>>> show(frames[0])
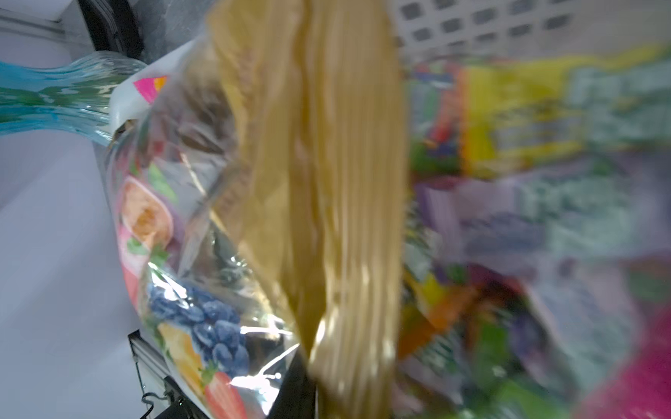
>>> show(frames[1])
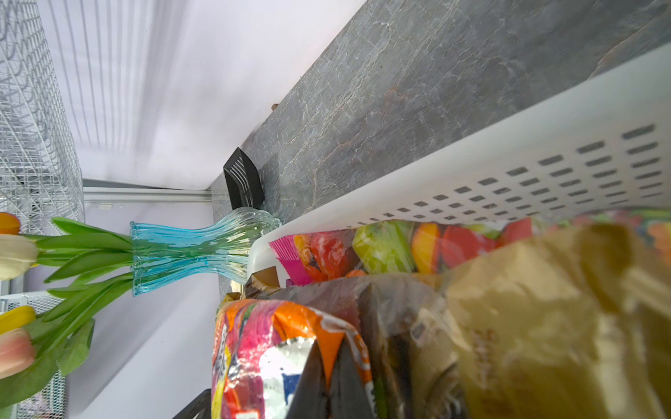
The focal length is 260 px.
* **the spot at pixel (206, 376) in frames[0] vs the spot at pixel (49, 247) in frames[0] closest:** the spot at pixel (206, 376) in frames[0]
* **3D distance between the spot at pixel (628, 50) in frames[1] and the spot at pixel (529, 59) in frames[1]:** 1.7 inches
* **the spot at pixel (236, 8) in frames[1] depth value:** 10.4 inches
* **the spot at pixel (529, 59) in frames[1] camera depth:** 6.6 inches
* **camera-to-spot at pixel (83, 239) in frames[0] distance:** 23.2 inches
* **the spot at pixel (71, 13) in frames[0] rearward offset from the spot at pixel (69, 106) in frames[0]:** 7.4 inches
